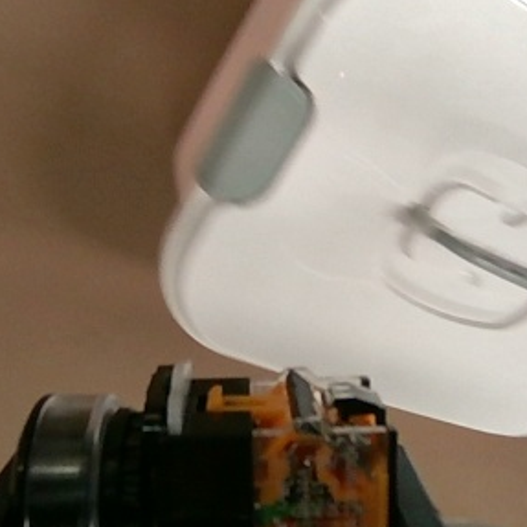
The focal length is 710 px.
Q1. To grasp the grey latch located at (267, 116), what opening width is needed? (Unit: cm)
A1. 3.3 cm

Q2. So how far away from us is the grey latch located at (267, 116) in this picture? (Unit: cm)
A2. 31.7 cm

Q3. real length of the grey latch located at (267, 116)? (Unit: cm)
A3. 6.3 cm

